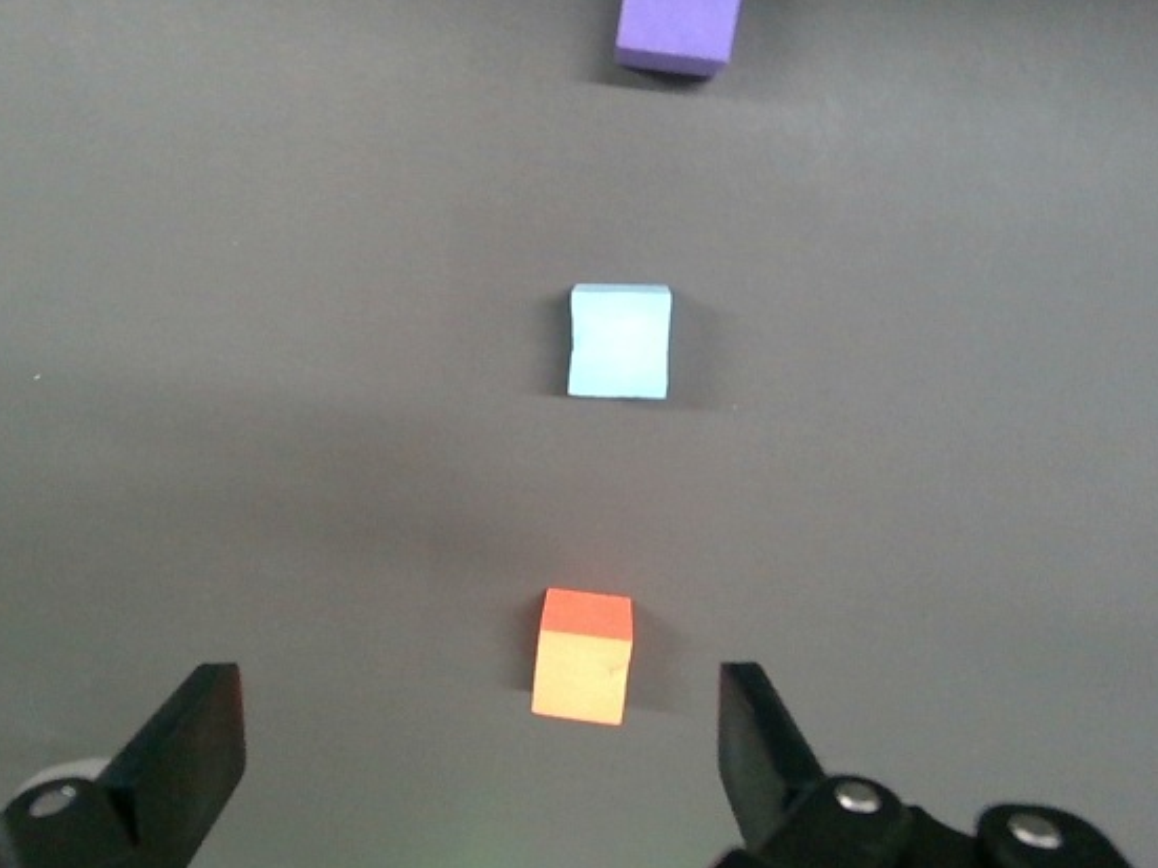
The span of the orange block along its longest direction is 8 centimetres.
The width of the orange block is 6 centimetres.
